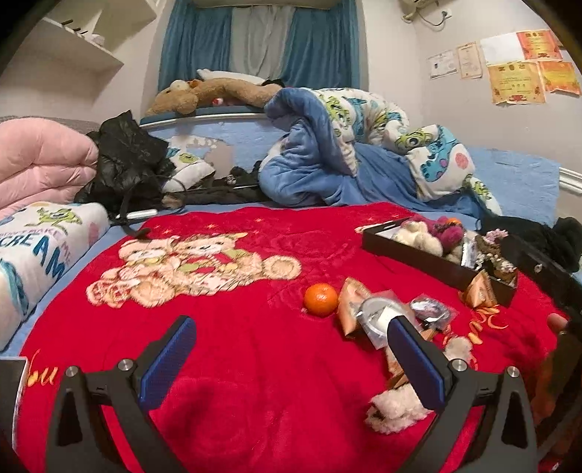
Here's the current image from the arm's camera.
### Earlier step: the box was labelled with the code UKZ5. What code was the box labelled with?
UKZ5

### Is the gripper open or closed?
The gripper is open.

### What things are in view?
A red patterned blanket, a small orange ball-like item, small wrapped items, a dark box of soft items, rumpled bedding, a brown plush toy, a black bag and blue curtains.

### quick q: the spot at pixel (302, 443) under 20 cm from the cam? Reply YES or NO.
YES.

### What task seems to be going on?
Sorting small items into a box

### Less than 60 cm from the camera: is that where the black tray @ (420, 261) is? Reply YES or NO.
YES.

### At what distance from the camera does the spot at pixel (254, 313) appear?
I'd estimate 23.7 cm.

